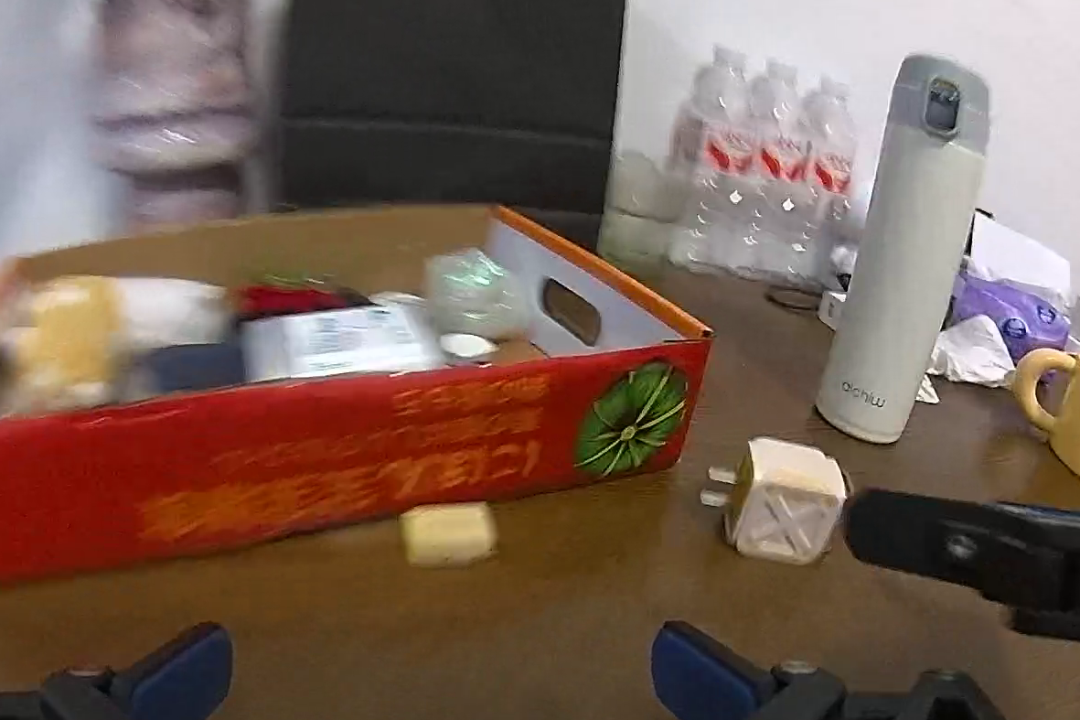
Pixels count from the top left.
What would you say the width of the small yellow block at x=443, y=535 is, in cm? Approx. 2.3 cm
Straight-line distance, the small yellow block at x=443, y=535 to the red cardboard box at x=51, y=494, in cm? Approx. 14.3 cm
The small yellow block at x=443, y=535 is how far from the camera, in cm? Approx. 25.4 cm
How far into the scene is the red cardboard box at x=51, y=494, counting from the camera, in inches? Approx. 8.1 in
